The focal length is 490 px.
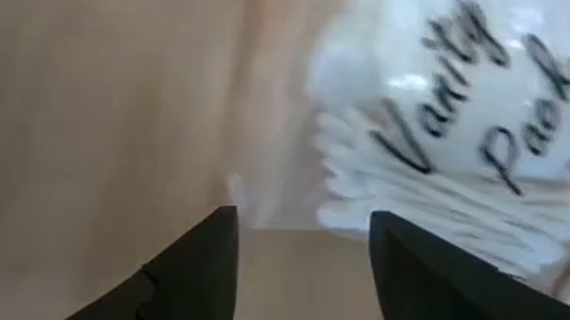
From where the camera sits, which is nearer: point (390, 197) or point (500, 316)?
point (500, 316)

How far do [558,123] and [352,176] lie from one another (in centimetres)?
5.1

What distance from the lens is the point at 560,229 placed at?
0.465 feet

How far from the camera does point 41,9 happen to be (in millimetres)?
111

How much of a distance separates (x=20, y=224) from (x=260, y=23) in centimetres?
7.8

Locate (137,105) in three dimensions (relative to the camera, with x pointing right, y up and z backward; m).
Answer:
(-0.037, 0.014, -0.120)

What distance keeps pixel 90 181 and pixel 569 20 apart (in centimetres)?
12.2

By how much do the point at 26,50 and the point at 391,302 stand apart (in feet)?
0.32

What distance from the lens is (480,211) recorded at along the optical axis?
5.18 inches

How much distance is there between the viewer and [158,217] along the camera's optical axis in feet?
0.41

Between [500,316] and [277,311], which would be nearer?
[500,316]

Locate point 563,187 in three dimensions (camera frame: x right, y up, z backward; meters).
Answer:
(0.076, -0.007, -0.137)

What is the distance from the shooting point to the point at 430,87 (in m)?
0.11

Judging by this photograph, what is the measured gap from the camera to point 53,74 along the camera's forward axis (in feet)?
0.37

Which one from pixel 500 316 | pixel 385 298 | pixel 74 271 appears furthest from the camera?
pixel 74 271

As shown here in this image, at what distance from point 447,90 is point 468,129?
1.1cm

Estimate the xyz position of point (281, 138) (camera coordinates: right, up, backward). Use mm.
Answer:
(-1, 6, -131)

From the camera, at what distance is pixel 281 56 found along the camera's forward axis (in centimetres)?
13.0

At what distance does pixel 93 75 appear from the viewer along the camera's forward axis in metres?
0.12

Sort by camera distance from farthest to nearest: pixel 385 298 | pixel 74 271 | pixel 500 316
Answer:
pixel 74 271
pixel 385 298
pixel 500 316

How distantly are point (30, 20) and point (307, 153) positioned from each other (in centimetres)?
7.6

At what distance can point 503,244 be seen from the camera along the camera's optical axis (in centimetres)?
13.8

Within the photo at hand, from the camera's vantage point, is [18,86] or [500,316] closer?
[500,316]
